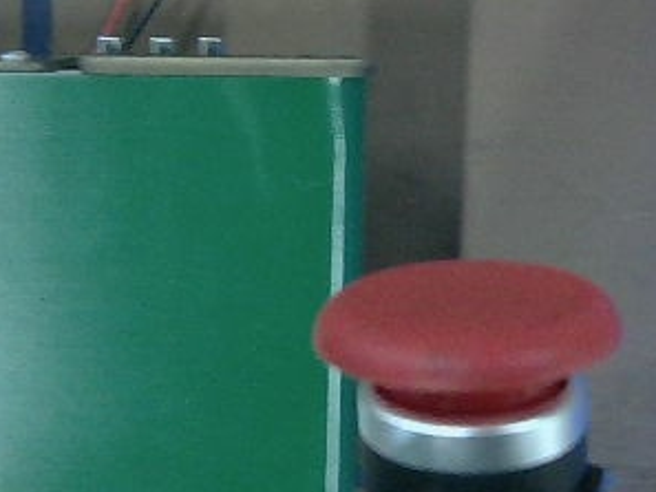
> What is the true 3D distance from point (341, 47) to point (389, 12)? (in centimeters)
2.1 centimeters.
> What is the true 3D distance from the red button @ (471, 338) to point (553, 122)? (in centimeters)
24.3 centimeters.
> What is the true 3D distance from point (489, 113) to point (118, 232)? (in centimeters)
13.9 centimeters.
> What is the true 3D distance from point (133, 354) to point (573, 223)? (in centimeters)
16.4 centimeters.
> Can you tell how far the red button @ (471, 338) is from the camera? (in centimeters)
13.4 centimeters.
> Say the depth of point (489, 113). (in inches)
14.2 inches.
